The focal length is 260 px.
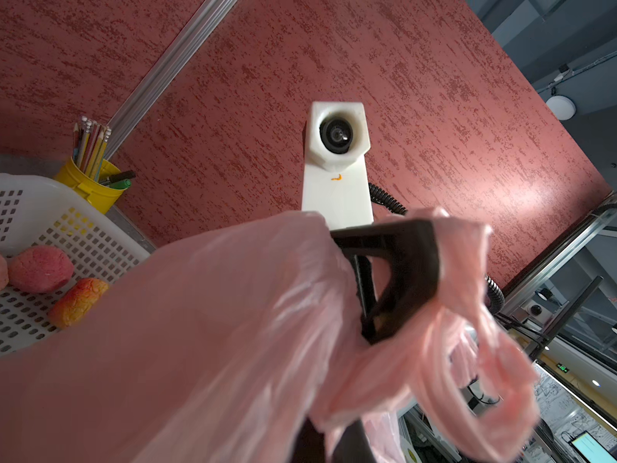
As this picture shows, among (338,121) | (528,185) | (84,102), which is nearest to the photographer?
(338,121)

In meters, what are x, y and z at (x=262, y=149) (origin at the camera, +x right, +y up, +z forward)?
(-0.118, 0.201, 0.690)

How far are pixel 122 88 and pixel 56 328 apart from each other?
51.0 cm

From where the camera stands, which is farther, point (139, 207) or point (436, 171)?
point (139, 207)

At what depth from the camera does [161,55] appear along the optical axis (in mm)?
647

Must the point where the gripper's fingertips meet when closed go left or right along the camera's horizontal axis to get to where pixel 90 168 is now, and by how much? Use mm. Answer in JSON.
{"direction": "left", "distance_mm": 382}

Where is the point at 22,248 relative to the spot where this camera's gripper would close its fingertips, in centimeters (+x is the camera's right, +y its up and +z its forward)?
(-42.7, 2.7, 32.3)

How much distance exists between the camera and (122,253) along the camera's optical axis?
445 millimetres

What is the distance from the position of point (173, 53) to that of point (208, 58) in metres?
0.077

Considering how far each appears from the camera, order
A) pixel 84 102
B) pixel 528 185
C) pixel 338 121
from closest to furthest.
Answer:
pixel 338 121 < pixel 84 102 < pixel 528 185

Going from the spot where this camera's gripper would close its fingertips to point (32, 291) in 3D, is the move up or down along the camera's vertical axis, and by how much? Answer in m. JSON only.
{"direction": "down", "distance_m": 0.024}

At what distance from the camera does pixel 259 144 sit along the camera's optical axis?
2.261 ft

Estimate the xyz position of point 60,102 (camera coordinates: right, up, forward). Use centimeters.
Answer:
(-48.9, 24.0, 55.5)

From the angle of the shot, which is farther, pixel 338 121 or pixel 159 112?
pixel 159 112

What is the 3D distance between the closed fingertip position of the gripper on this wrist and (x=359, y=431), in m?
0.031

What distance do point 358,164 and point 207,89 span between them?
66.5 centimetres

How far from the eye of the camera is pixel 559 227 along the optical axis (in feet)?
2.133

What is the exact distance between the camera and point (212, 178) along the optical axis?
0.711 m

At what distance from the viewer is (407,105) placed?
25.36 inches

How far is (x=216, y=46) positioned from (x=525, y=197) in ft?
2.879

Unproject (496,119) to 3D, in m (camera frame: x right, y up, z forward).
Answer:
(0.486, 0.269, 0.629)

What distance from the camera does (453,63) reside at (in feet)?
2.039

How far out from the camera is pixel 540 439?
1.595ft

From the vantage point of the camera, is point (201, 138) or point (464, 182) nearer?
point (464, 182)

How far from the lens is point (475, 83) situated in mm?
623

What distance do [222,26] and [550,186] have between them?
0.925 m

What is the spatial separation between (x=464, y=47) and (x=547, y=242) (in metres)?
0.529
